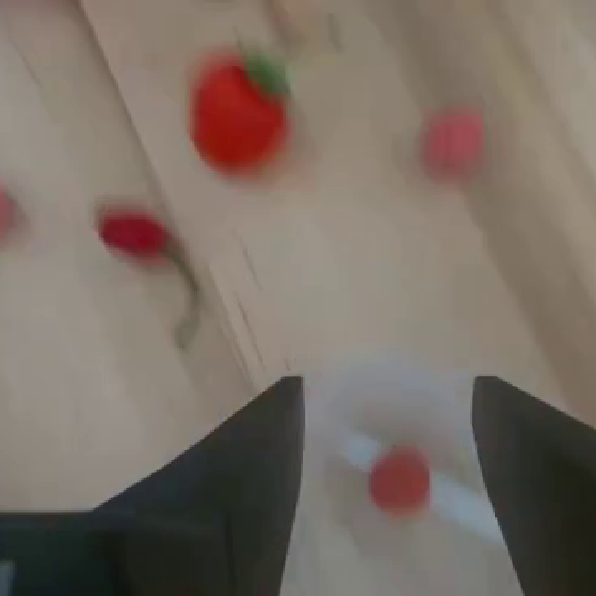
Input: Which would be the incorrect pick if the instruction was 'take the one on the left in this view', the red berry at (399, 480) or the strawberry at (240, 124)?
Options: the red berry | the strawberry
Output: the red berry
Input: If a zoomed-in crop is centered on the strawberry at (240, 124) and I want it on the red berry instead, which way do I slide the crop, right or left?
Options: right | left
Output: right
